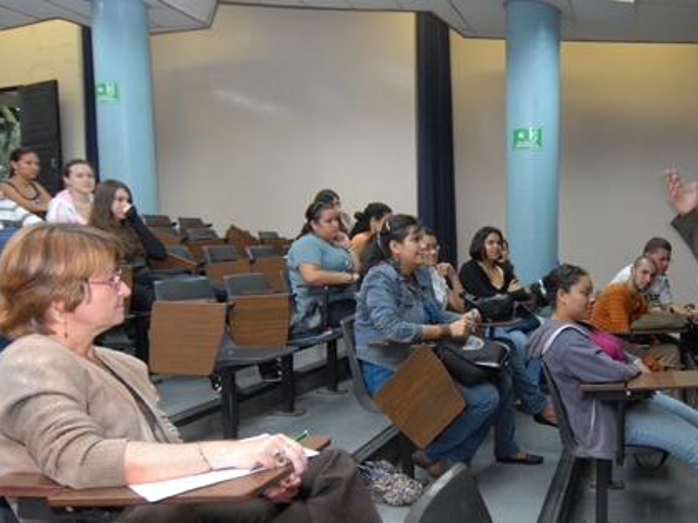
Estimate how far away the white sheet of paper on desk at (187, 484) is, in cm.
134.0
